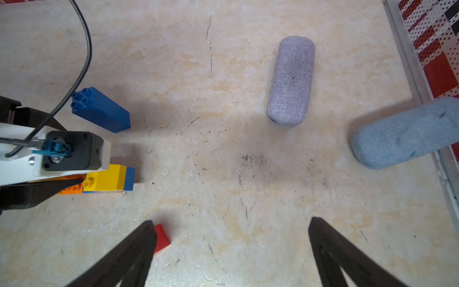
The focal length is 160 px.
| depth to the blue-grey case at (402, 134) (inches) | 8.8 |
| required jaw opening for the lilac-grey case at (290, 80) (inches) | 2.5 |
